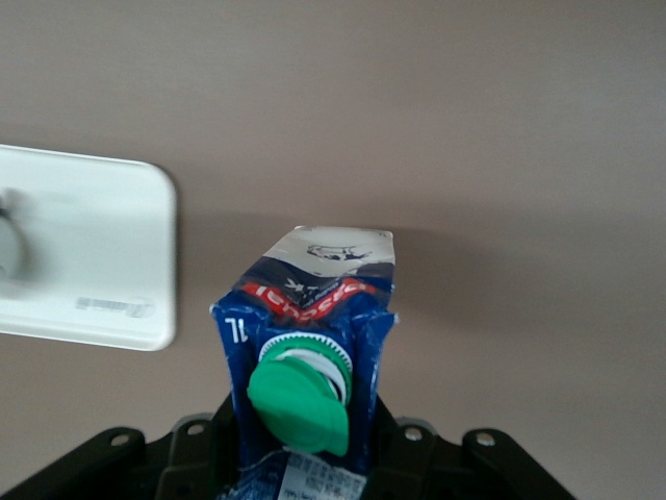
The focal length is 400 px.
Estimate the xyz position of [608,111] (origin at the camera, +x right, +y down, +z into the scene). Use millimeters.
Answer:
(259, -133, 379)

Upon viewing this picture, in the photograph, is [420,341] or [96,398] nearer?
[420,341]

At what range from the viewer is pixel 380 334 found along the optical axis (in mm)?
142

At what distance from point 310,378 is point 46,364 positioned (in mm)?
508

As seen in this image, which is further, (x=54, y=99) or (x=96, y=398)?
(x=96, y=398)

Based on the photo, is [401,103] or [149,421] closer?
[401,103]

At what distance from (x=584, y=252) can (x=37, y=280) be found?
1.973 feet

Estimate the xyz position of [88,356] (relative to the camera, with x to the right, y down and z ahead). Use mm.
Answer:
(-298, 127, 483)

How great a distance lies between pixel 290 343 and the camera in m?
0.137

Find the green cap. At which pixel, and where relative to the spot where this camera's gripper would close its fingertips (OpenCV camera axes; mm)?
(300,400), offset (-1, -11, -33)

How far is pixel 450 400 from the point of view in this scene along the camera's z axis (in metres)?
0.479

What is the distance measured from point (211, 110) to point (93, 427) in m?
0.429

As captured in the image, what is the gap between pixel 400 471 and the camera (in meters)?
0.099

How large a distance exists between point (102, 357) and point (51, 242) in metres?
0.149

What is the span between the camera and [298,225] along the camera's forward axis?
0.425 metres

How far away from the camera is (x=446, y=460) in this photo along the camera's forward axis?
0.345 ft

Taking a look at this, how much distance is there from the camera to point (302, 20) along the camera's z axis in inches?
14.49

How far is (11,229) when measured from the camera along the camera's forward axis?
0.427 metres
